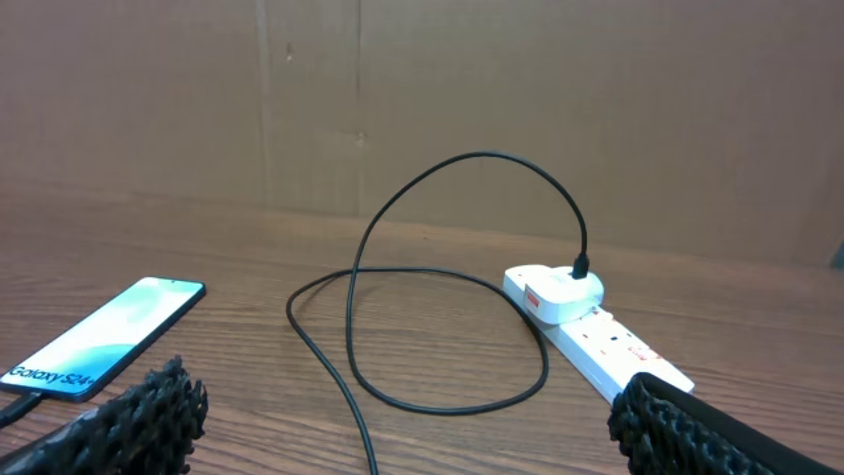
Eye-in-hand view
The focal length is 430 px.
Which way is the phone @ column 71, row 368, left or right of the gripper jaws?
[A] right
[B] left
B
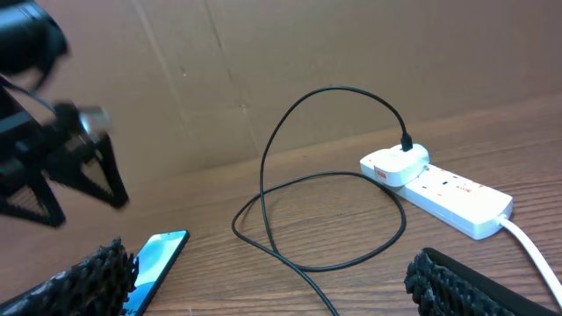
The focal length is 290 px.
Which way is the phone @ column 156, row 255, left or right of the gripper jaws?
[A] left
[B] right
A
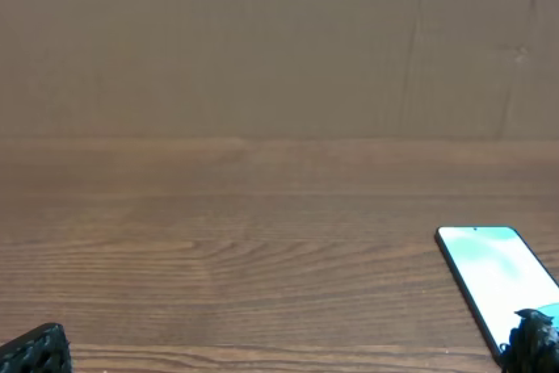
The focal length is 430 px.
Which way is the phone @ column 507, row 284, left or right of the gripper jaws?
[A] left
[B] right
B
